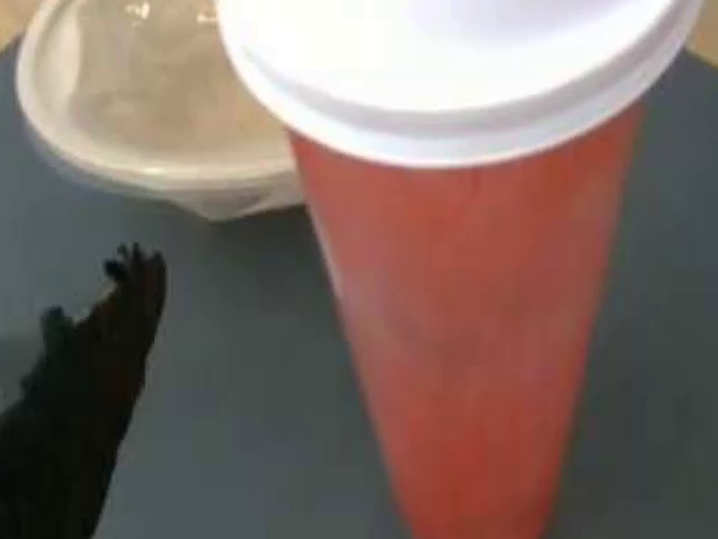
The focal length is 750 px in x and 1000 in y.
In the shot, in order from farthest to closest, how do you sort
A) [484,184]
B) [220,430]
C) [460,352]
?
[220,430] > [460,352] > [484,184]

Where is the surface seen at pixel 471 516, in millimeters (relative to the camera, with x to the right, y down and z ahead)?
(33, 54, 214)

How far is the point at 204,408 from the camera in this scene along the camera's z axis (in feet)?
0.99

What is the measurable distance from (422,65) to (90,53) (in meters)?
0.25

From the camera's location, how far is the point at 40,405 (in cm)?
9.0

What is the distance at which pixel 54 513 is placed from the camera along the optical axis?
9.2 cm

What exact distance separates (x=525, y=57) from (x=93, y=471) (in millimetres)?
73

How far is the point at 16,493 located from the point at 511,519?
16.0 cm

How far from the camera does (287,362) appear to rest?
306 mm

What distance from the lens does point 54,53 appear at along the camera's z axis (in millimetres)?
319

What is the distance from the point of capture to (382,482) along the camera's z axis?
0.28m

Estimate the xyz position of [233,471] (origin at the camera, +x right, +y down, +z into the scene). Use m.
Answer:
(-0.047, 0.057, 0.287)

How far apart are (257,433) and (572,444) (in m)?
0.12

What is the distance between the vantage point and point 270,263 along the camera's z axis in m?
0.33

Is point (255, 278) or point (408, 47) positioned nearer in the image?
point (408, 47)

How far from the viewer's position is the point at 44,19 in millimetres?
325

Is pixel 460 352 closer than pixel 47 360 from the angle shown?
No

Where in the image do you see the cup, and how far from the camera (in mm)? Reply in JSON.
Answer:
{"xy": [460, 340], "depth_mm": 149}
